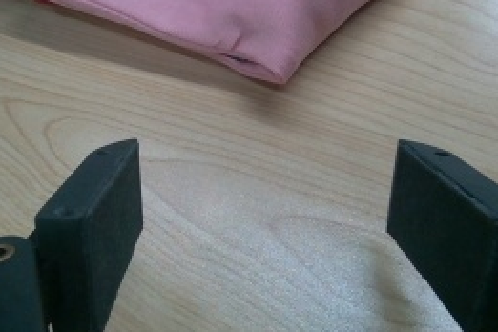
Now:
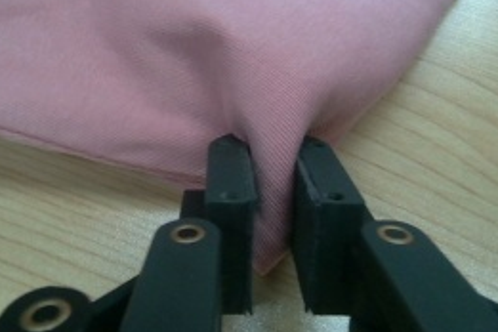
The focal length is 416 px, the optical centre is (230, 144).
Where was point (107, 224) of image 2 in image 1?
[170, 96]
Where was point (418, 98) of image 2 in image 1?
[404, 14]
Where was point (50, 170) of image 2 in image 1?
[134, 69]
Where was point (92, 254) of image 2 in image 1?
[160, 112]
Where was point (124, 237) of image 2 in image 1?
[181, 102]
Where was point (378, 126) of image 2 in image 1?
[370, 33]
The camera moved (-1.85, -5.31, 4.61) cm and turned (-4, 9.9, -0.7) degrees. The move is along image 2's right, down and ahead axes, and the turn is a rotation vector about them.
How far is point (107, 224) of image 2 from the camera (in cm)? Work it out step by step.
Same point in image 1: (170, 96)
Lens distortion: small
Corrected for the turn = (170, 96) rotated by (4, -9.9, 0.7) degrees = (94, 62)
Disparity in y = 62 - 224 = -162 px
Pixels from centre = 62 - 144 = -82 px
Depth = (focal length * move down - pixels from centre * move ahead) / disparity = (416 * (-5.31) - (-82) * 4.61) / (-162) = (-2208.96 - (-378.02)) / (-162) = -1830.94 / (-162) = 11.3 cm
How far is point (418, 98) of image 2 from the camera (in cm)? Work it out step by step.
Same point in image 1: (404, 14)
Lens distortion: small
Corrected for the turn = (404, 14) rotated by (4, -9.9, 0.7) degrees = (329, -9)
Disparity in y = -9 - 98 = -107 px
Pixels from centre = -9 - 144 = -153 px
Depth = (focal length * move down - pixels from centre * move ahead) / disparity = (416 * (-5.31) - (-153) * 4.61) / (-107) = (-2208.96 - (-705.33)) / (-107) = -1503.63 / (-107) = 14.1 cm
